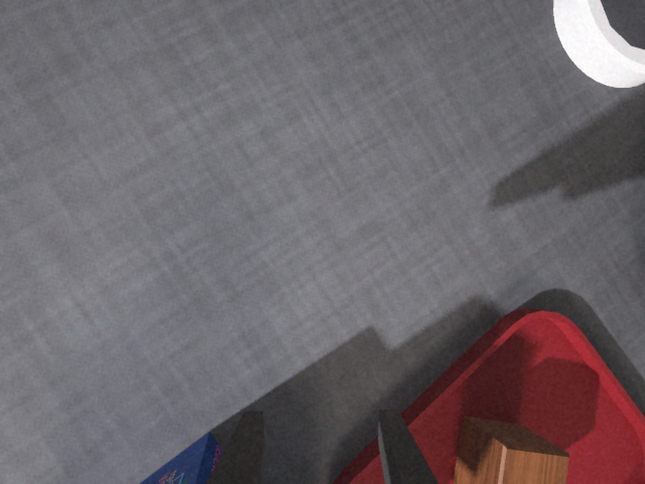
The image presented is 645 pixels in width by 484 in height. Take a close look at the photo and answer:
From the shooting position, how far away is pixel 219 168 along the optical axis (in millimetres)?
185

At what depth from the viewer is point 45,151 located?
17.2 cm

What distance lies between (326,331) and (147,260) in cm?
9.5

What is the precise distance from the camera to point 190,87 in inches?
7.30

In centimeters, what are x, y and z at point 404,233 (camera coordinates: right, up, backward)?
(4.5, 0.5, -20.1)

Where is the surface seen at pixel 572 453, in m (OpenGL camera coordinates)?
(0.142, -0.120, -0.208)

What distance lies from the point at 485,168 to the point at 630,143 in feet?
0.344

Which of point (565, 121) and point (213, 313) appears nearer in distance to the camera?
point (213, 313)

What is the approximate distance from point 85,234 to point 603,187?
0.957ft

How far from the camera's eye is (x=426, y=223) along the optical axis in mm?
204

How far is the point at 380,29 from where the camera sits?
207 mm

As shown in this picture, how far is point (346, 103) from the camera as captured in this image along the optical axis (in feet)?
0.656

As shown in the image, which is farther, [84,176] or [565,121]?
[565,121]

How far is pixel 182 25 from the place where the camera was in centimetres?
18.7

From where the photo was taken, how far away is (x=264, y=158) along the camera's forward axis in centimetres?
19.0

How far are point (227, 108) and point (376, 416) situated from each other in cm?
17.7

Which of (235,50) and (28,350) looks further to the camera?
(235,50)

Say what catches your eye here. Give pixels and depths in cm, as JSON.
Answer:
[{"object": "cube", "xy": [507, 455], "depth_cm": 16.3}]
